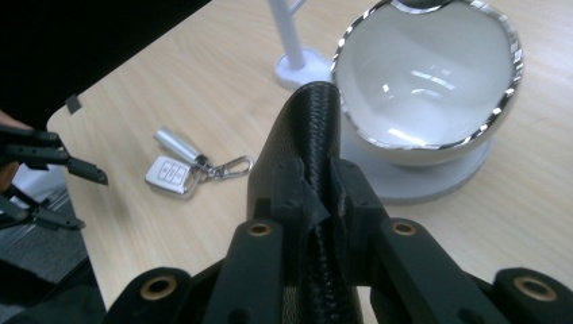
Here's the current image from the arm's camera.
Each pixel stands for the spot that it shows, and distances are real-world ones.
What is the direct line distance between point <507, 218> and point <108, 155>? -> 446 mm.
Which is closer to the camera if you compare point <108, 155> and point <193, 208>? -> Point <193, 208>.
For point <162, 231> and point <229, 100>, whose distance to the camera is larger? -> Point <229, 100>.
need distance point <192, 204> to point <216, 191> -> 30 mm.
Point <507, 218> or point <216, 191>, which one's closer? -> Point <507, 218>.
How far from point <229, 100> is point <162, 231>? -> 180 mm.
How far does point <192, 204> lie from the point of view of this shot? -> 316 mm.
